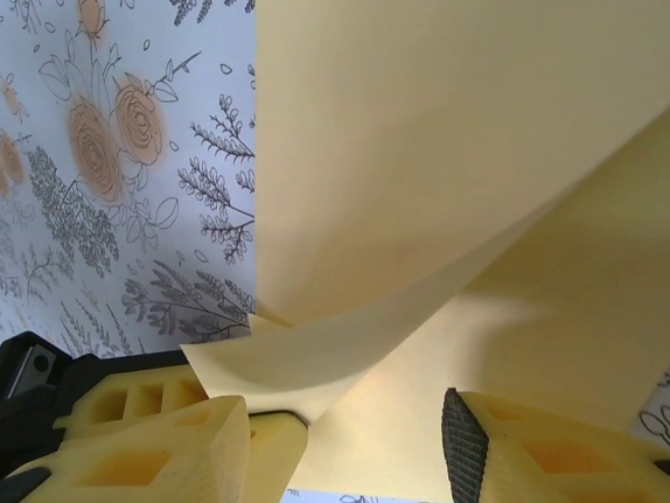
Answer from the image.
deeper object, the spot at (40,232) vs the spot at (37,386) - The spot at (40,232)
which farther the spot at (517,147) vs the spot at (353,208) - The spot at (353,208)
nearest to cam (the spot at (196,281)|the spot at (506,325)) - The spot at (506,325)
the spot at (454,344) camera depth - 0.10 metres
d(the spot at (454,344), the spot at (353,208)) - 0.04 metres
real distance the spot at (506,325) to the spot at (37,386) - 0.14 metres
